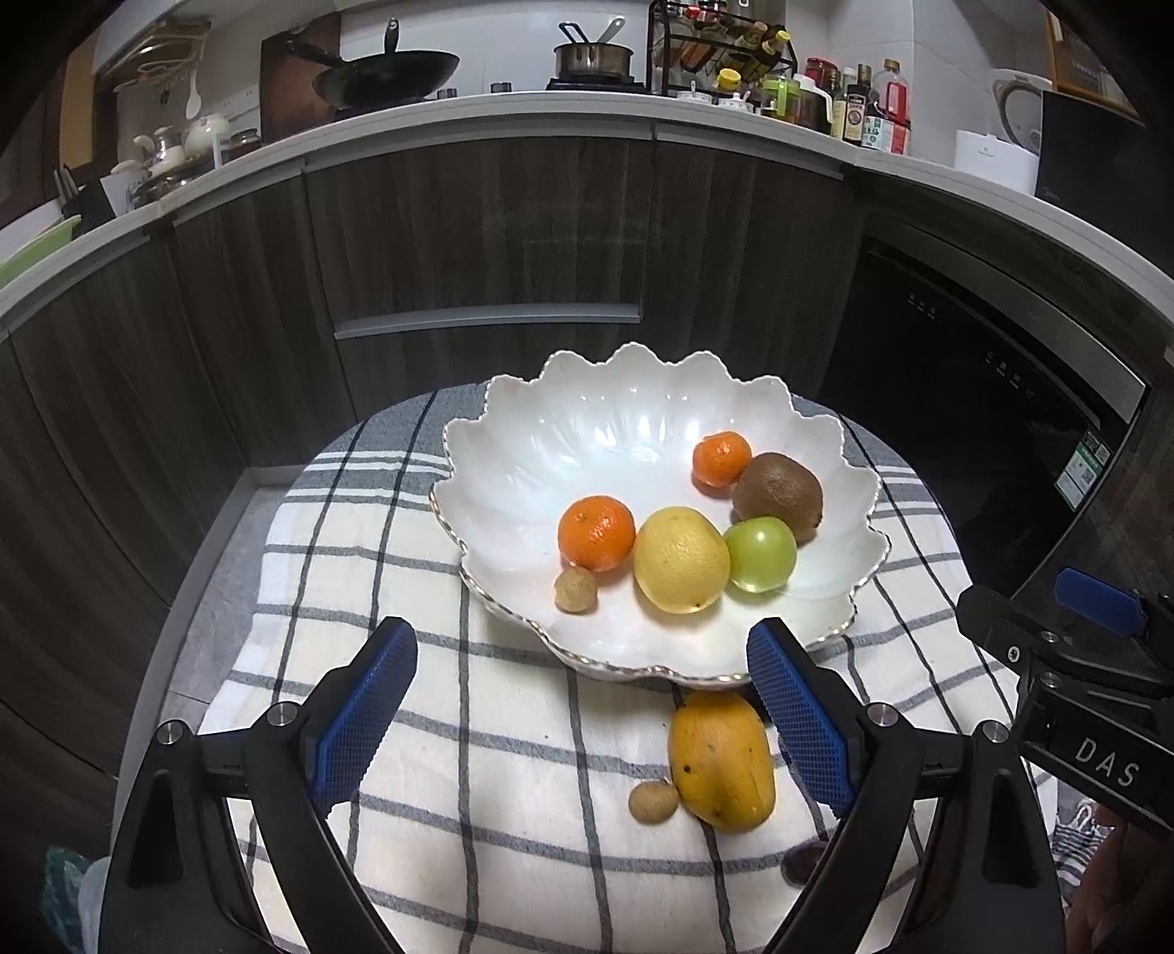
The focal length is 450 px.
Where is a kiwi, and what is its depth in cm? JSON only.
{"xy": [776, 496], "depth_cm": 26.7}
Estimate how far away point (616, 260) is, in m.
0.69
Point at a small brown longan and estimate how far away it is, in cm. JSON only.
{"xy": [574, 589], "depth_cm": 24.0}
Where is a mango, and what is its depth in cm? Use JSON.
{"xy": [723, 760], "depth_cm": 17.0}
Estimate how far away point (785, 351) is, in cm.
81.9
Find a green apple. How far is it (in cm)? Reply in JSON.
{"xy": [760, 552], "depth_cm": 24.0}
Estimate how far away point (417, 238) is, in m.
0.64
